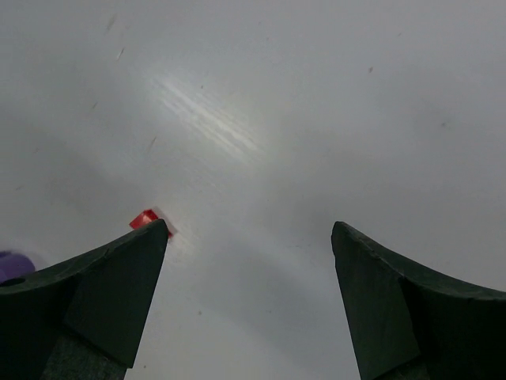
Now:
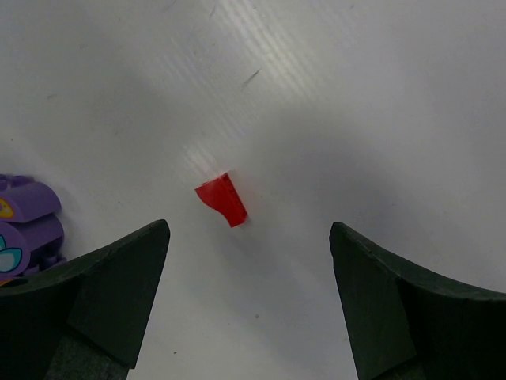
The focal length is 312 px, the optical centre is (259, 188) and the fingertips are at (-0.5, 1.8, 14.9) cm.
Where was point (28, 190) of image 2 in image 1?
[8, 259]
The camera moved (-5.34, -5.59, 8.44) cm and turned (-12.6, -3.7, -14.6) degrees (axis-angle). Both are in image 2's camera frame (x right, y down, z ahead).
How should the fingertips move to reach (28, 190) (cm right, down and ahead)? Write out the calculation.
Match in image 1: (8, 259)
Lens distortion: small
Corrected for the turn = (8, 259) rotated by (12.6, 3.7, 14.6) degrees = (40, 129)
Parallax in y = 129 - 190 = -61 px
Pixels from centre = 129 - 188 = -59 px
Depth = (focal length * move down - pixels from centre * move ahead) / parallax = (312 * (-5.59) - (-59) * 8.44) / (-61) = (-1744.08 - (-497.96)) / (-61) = -1246.12 / (-61) = 20.4 cm
Right of the camera: about -15.3 cm
Down from the camera: about 0.1 cm
From the fingertips = (right, down, depth) - fingertips = (-15.3, 0.1, 20.4) - (-0.5, 1.8, 14.9) = (-14.8, -1.7, 5.5) cm
Would the fingertips close on that exact spot? no
